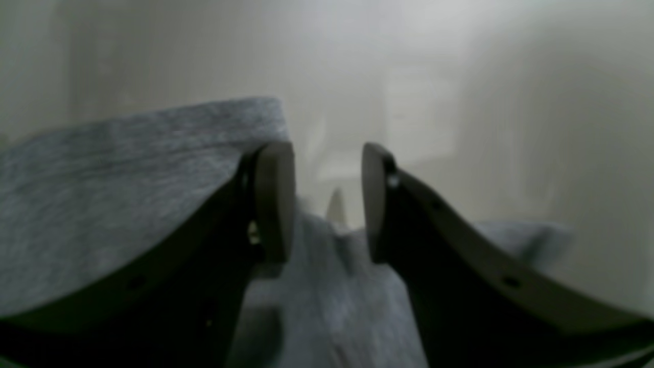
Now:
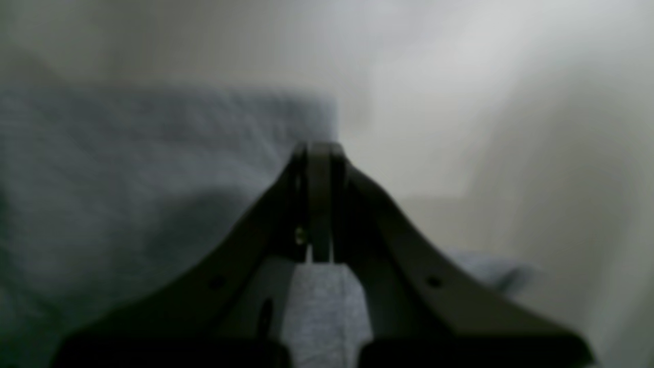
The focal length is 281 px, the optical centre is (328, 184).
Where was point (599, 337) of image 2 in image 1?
out of view
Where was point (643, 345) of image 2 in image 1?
out of view
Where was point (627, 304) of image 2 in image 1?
out of view
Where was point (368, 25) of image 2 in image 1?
out of view
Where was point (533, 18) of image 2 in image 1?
out of view
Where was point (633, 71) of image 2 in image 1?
out of view
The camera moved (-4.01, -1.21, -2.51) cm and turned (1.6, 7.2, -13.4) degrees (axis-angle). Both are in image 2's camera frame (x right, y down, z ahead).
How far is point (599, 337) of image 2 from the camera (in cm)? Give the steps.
Same point in image 1: out of view, so can't triangulate
Estimated depth ≈ 24.1 cm
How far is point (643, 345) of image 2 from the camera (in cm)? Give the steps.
Same point in image 1: out of view, so can't triangulate
Estimated depth ≈ 26.3 cm
